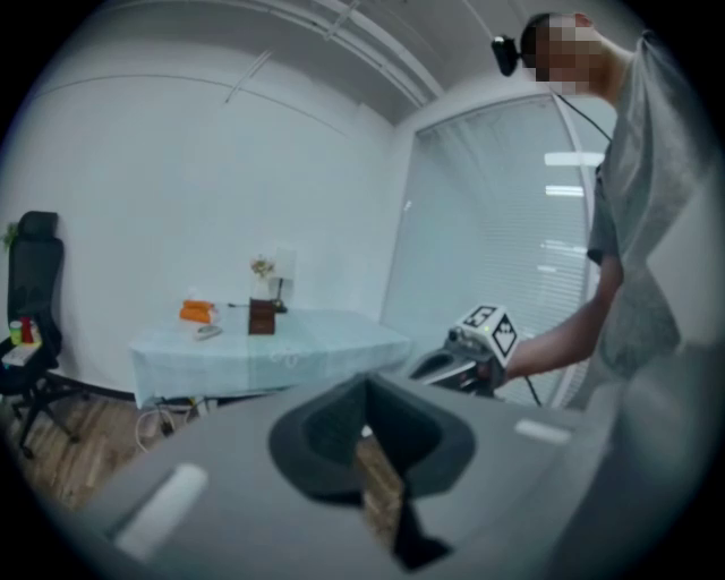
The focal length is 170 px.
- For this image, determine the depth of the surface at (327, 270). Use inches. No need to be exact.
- 47 in.
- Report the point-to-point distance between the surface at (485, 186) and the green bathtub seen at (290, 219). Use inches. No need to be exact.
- Not in this picture.
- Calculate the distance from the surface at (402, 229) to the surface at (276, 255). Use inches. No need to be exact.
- 33 in.
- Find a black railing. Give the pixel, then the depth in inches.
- Not in frame.
